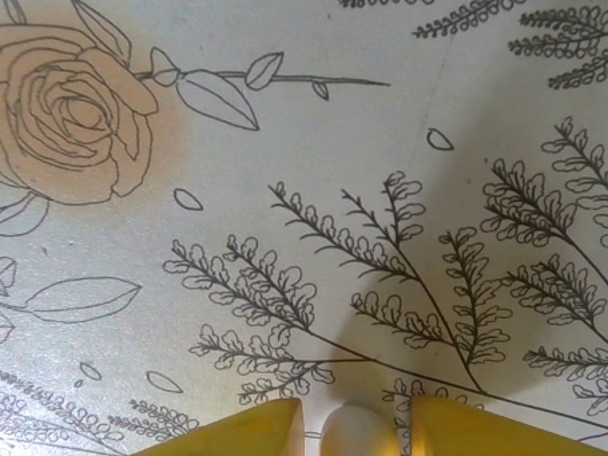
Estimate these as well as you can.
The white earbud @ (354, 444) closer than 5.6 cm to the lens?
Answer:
Nope.
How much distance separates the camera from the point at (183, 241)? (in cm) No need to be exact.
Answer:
Depth: 8 cm.
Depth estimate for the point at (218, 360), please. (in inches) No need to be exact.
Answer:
Approximately 4 in.
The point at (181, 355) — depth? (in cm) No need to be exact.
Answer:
Approximately 9 cm.
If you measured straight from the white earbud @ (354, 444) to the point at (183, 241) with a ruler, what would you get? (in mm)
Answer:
Estimated: 43 mm.
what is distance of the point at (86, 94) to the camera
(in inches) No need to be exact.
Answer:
Close to 3 in.
